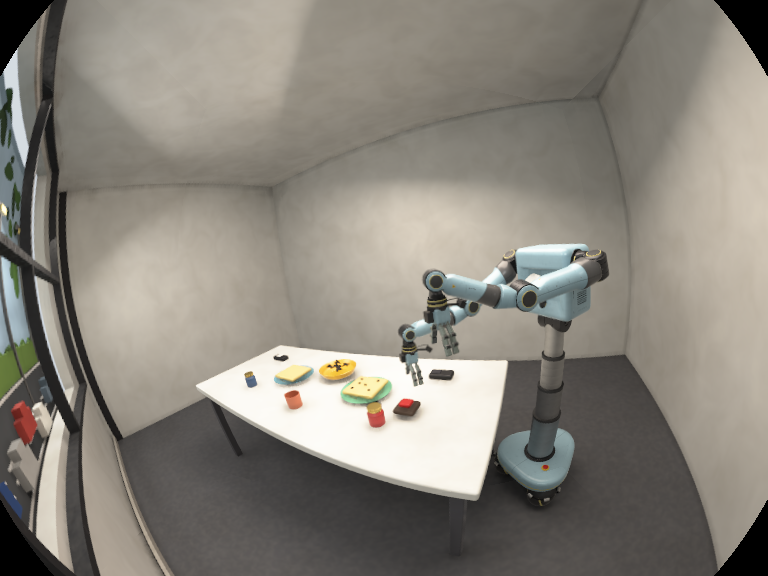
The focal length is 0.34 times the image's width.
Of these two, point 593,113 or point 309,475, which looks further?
point 593,113

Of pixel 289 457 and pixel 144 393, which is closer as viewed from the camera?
pixel 289 457

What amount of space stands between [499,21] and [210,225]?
13.060ft

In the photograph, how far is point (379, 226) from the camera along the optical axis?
3.325m

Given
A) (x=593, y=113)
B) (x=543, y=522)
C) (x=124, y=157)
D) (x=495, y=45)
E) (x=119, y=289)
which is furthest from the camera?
(x=119, y=289)

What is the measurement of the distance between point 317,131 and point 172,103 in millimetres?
1620

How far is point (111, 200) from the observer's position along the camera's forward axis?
1804 mm

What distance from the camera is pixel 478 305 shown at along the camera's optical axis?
3.737ft

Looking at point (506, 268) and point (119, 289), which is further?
point (119, 289)

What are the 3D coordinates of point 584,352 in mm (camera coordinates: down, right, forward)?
(747, 2322, 2382)

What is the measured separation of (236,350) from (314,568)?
127.53 inches

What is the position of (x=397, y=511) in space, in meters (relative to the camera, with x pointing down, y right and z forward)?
(1.355, 0.082, 1.198)

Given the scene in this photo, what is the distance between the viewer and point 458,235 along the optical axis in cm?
287.4

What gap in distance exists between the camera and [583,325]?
7.717ft

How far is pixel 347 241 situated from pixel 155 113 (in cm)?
283.8

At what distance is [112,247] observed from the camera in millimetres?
1878

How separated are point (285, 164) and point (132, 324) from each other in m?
2.938

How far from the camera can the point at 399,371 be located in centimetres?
162.0

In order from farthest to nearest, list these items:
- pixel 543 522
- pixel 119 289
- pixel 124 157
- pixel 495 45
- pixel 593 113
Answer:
pixel 119 289, pixel 593 113, pixel 124 157, pixel 495 45, pixel 543 522

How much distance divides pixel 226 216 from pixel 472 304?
3.726 m

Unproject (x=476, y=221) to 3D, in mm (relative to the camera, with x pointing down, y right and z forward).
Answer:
(-736, 1024, 2741)

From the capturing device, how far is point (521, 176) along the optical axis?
93.99 inches

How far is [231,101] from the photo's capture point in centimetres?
150.3
